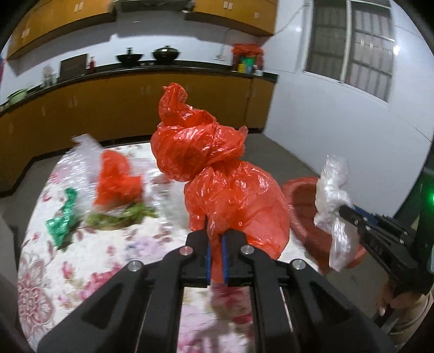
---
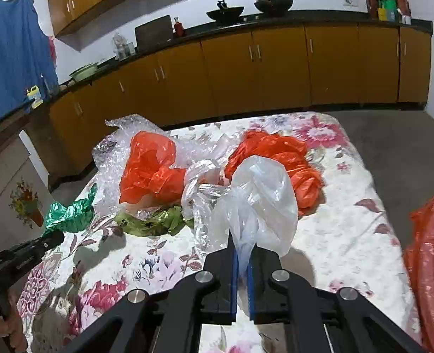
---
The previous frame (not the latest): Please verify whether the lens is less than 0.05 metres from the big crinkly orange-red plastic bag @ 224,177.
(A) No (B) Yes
(A) No
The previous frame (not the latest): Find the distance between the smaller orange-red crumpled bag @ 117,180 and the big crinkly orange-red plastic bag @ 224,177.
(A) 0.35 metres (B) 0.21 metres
(B) 0.21 metres
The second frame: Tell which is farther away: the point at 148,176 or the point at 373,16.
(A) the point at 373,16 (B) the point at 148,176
(A) the point at 373,16
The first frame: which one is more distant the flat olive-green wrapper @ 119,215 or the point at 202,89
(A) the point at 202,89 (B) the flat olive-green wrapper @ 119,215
(A) the point at 202,89
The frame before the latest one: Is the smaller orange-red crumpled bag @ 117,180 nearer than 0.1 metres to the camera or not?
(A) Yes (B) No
(B) No
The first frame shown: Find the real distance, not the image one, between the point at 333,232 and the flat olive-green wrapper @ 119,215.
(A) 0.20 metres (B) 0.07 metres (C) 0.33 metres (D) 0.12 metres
(C) 0.33 metres
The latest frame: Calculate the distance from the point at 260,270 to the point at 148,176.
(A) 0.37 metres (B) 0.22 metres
(B) 0.22 metres
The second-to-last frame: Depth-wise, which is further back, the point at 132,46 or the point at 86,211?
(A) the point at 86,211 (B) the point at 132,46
(B) the point at 132,46
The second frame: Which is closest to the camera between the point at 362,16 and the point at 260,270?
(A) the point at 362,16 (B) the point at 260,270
(B) the point at 260,270
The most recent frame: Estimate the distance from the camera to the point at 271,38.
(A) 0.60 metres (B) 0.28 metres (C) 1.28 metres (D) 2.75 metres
(C) 1.28 metres
